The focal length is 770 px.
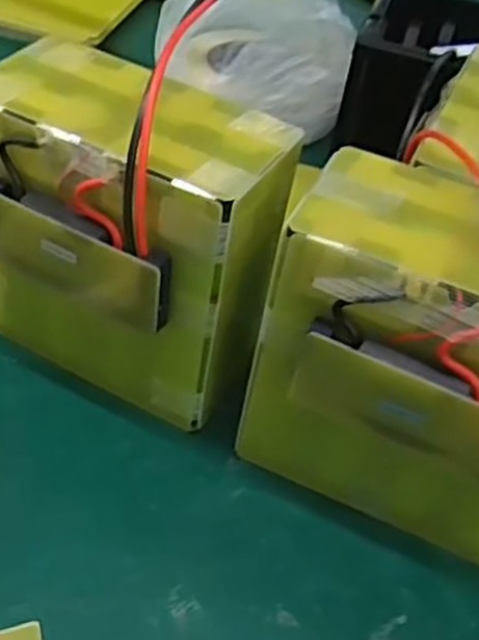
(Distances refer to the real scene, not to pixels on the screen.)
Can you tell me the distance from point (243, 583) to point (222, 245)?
15.1 centimetres

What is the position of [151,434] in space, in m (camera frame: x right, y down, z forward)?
(-0.046, 0.060, 0.399)

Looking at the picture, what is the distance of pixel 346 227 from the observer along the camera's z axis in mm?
304

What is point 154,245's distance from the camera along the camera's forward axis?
33.4cm

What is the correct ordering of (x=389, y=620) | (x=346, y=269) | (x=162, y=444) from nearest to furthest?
(x=346, y=269) < (x=389, y=620) < (x=162, y=444)

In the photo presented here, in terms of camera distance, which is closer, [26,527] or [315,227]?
[315,227]

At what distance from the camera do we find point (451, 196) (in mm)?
326

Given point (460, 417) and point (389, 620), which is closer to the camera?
point (460, 417)

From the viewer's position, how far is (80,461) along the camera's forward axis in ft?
1.246

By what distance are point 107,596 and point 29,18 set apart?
55.4 cm

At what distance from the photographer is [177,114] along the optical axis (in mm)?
350

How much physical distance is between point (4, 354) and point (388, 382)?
0.224 m

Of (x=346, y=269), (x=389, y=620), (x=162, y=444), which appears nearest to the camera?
(x=346, y=269)

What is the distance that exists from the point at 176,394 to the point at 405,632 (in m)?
0.157

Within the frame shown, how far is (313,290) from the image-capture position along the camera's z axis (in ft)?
1.011

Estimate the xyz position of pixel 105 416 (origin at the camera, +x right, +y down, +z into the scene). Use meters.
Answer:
(-0.071, 0.051, 0.404)

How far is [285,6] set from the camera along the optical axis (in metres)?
0.674

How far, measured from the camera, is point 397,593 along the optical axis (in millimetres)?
351

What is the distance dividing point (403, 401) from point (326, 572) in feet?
0.328

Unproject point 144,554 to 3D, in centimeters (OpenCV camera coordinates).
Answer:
(-4.4, 10.9, 34.8)

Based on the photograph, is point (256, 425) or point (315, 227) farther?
point (256, 425)

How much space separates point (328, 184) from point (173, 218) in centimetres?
6.5

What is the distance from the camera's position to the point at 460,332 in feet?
0.945
